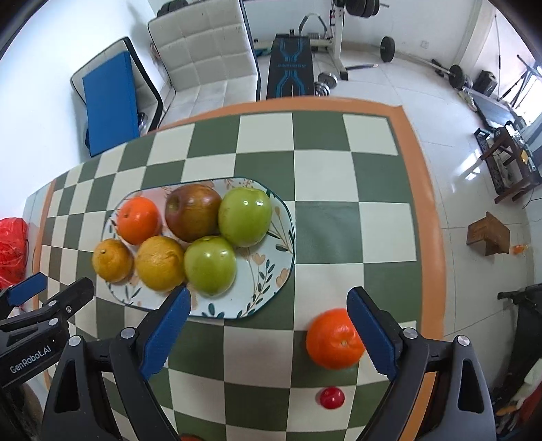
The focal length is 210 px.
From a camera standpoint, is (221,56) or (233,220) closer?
(233,220)

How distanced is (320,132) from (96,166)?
44.3 centimetres

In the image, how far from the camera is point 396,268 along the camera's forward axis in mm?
214

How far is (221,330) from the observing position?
216 millimetres

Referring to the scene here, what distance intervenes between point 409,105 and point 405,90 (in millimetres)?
206

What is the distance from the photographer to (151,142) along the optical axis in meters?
0.316

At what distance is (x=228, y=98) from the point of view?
73.2 centimetres

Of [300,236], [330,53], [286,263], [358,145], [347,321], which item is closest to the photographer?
[347,321]

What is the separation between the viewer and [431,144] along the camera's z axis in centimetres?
104.1

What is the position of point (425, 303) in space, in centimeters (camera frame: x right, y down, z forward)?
(19.1, 9.9, 19.4)

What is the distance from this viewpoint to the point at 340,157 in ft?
0.865

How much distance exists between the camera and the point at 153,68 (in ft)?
2.614

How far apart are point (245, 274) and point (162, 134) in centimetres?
28.0

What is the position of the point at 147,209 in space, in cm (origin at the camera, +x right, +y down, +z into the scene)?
(-14.6, -1.5, 22.2)

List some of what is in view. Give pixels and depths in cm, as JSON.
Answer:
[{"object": "small red tomato", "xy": [332, 398], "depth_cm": 16.0}, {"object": "red apple", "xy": [193, 211], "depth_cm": 19.4}, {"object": "oval floral plate", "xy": [255, 300], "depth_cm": 20.3}, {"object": "loose orange", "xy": [334, 339], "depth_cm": 16.2}]

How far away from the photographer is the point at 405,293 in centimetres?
20.4

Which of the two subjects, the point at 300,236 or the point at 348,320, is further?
the point at 300,236

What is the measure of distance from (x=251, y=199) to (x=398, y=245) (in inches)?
7.08
